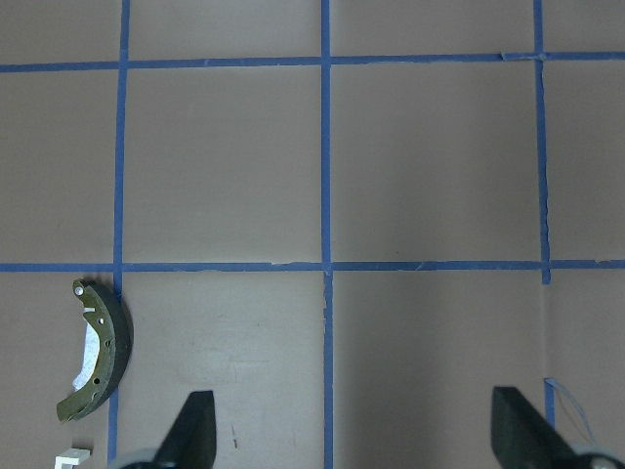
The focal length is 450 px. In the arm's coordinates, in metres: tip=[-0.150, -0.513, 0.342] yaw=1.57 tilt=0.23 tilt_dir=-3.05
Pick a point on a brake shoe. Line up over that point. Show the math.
Brake shoe: at (97, 351)
Where the gripper would land: (336, 324)
Error right in the image ≈ -0.263 m
Error up in the image ≈ -0.025 m
Image right, in the arm's axes = (cos(yaw), sin(yaw)) = (cos(1.57), sin(1.57)) = (0.001, 1.000)
Image up, in the arm's axes = (-sin(yaw), cos(yaw)) = (-1.000, 0.001)
Move = error right * image right + error up * image up = -0.263 * (0.001, 1.000) + (-0.025) * (-1.000, 0.001) = (0.025, -0.263) m
New position = tip + move = (-0.150, -0.513) + (0.025, -0.263) = (-0.125, -0.776) m
Length of the move = sqrt(0.025^2 + (-0.263)^2) = 0.264 m
Lined up before moving (within 0.02 m)? 0.264 >= 0.02, so no
